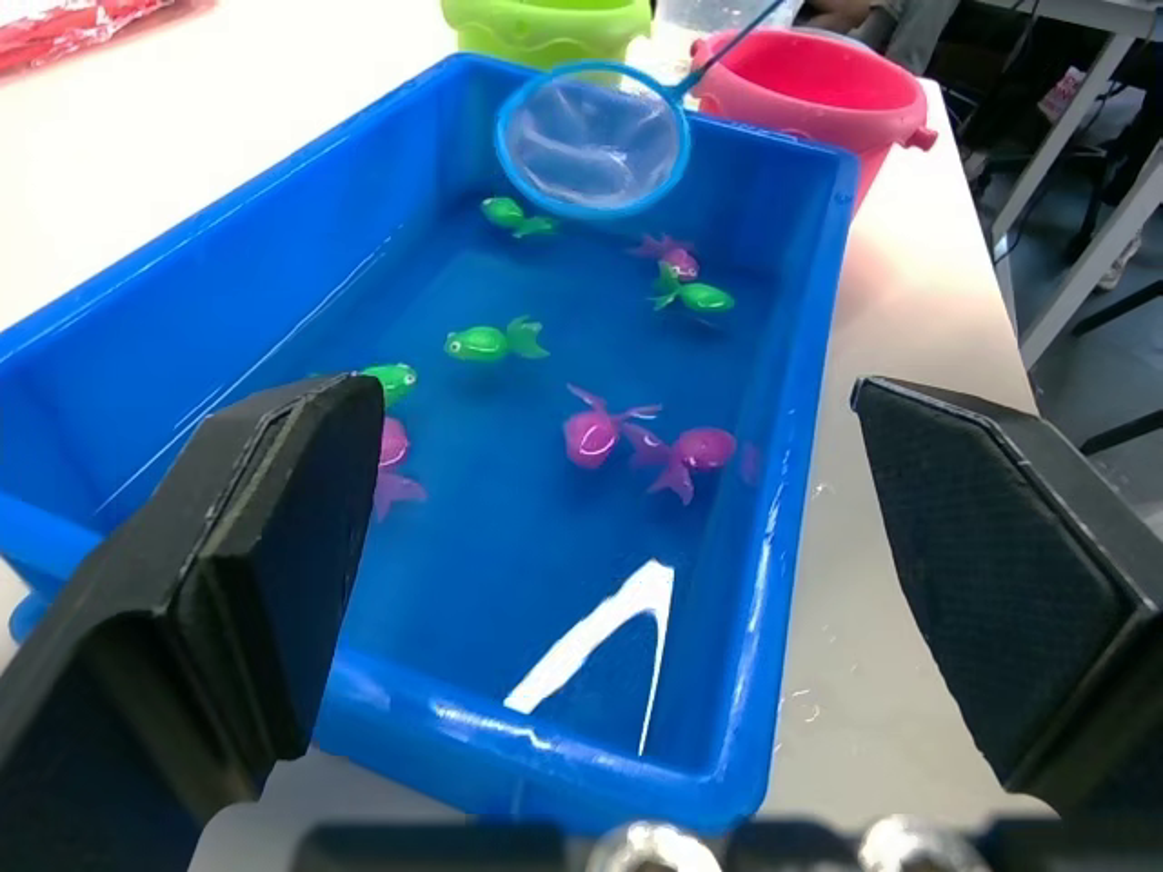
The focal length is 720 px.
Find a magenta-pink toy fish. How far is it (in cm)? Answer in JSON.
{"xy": [591, 431], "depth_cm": 24.8}
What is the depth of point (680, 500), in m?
0.24
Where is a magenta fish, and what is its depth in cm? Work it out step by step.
Pixel: (673, 253)
Edge pixels: (644, 241), (698, 271)
Span in the image = √((698 - 644)² + (271 - 241)²) = 62 px
Actual span ≈ 3.0 cm
Distance = focal length · actual span / span in the image = 720 · 3.0 / 62 = 34.8 cm
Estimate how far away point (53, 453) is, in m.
0.18
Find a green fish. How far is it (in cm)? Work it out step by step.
Pixel: (478, 344)
Edge pixels: (445, 341), (536, 337)
Span in the image = √((536 - 445)² + (341 - 337)²) = 91 px
Actual span ≈ 3.7 cm
Distance = focal length · actual span / span in the image = 720 · 3.7 / 91 = 29.3 cm
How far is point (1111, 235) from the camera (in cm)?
110.2
